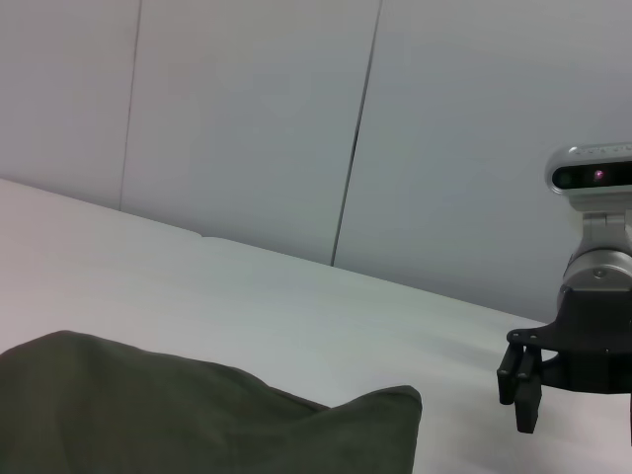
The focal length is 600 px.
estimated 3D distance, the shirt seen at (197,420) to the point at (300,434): 60 mm
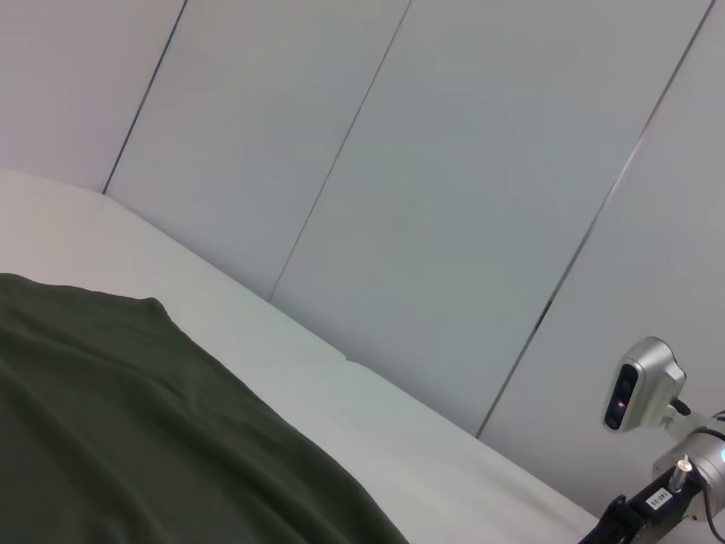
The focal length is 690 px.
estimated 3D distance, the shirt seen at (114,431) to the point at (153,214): 744 mm
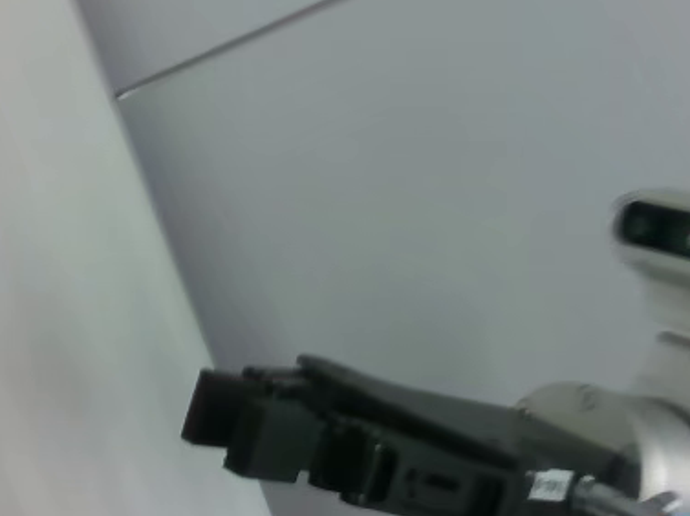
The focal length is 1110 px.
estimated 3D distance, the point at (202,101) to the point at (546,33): 193 mm
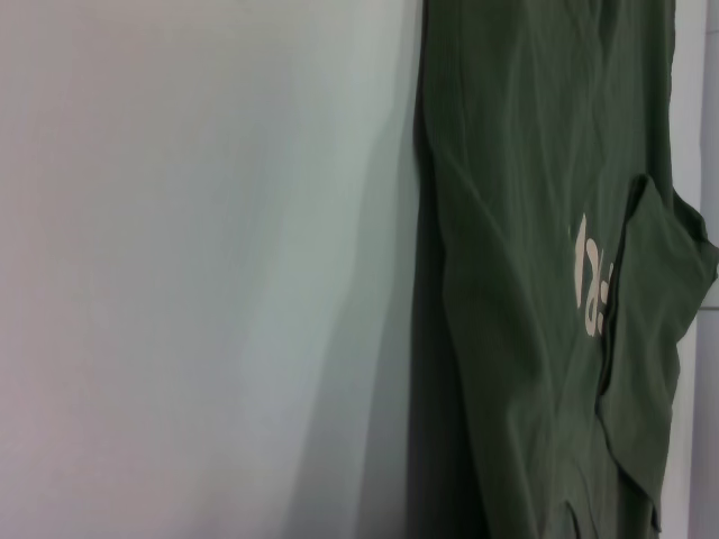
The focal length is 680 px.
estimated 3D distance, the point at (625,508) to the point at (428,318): 316 mm
